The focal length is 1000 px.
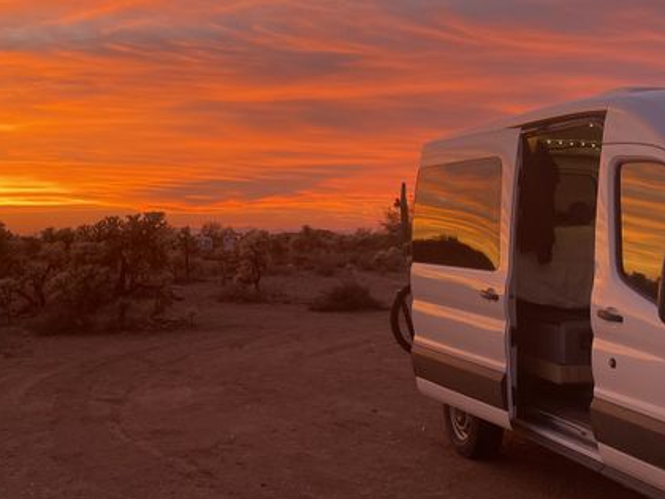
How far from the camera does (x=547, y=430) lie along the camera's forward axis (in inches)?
294

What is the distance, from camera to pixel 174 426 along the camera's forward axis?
1053 centimetres

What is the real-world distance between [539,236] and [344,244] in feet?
147

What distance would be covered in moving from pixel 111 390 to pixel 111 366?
235 centimetres

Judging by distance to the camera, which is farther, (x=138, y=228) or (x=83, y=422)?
(x=138, y=228)

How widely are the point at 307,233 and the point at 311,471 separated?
46432 mm

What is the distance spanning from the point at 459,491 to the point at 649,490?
6.90ft

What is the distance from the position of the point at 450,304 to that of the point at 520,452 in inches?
67.7

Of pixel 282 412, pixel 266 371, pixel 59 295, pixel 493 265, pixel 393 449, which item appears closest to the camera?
pixel 493 265

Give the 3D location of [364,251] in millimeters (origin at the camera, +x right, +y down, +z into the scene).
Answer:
(1480, 64, 47279)

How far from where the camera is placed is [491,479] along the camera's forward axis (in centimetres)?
839

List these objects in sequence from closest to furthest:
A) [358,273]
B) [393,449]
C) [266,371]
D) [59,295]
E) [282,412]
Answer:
1. [393,449]
2. [282,412]
3. [266,371]
4. [59,295]
5. [358,273]

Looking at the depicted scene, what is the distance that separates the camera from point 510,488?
810cm

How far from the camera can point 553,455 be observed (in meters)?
9.35

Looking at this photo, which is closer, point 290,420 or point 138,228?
point 290,420

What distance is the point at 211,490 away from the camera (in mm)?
7919

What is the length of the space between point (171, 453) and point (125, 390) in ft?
13.1

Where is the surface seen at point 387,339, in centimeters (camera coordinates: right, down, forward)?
(94, 158, 1785)

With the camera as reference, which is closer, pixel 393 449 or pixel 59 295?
pixel 393 449

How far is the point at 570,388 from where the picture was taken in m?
8.40

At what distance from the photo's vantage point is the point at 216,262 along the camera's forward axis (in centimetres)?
4004

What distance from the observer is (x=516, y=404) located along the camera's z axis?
791cm

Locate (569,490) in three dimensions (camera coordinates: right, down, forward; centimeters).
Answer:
(182, 187, 811)
